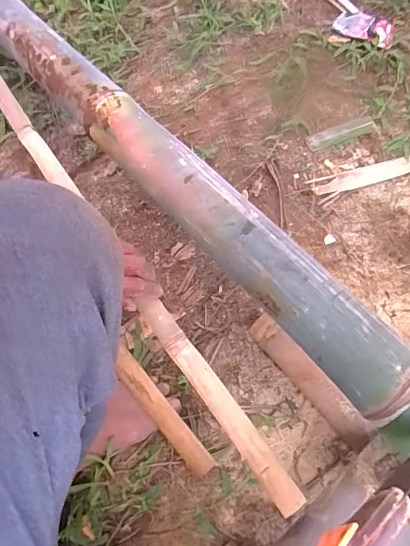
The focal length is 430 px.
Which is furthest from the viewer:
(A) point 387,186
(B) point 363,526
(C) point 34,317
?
(A) point 387,186

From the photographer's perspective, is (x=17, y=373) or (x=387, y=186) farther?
(x=387, y=186)

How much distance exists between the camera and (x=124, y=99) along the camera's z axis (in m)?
0.61

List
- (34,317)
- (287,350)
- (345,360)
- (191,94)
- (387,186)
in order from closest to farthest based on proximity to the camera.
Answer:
(34,317) < (345,360) < (287,350) < (387,186) < (191,94)

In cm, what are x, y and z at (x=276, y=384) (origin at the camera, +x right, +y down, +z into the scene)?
(10.2, 15.9, 62.2)

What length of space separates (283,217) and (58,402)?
1.825 ft

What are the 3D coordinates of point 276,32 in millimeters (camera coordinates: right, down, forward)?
(158, -530, 951)

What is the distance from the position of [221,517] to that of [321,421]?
0.597ft

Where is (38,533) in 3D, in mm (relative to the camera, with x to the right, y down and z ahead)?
(-122, 192, 318)

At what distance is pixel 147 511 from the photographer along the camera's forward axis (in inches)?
21.30

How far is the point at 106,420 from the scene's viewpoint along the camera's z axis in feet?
1.77

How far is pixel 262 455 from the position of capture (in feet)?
1.52

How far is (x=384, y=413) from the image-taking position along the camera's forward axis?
0.41 metres

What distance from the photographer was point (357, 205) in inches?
30.07

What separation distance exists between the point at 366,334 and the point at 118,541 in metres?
0.39

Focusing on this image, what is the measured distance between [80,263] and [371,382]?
11.53 inches

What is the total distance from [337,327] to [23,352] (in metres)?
0.29

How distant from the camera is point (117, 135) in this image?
59.3 centimetres

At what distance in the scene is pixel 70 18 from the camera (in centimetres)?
101.0

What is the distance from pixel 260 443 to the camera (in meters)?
0.47

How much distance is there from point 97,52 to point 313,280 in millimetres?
746

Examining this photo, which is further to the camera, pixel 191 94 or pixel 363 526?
pixel 191 94

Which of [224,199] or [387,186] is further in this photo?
[387,186]
